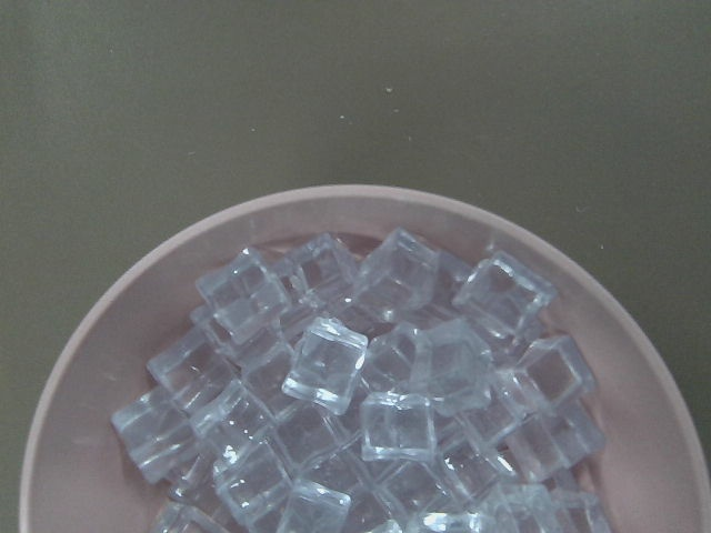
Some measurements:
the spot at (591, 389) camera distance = 17.7 centimetres
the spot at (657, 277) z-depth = 23.3 centimetres
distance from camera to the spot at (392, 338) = 18.0 centimetres
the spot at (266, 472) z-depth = 19.4 centimetres
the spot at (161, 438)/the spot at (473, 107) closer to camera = The spot at (161, 438)
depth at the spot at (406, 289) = 17.7 centimetres
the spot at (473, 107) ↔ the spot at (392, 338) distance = 12.2 centimetres
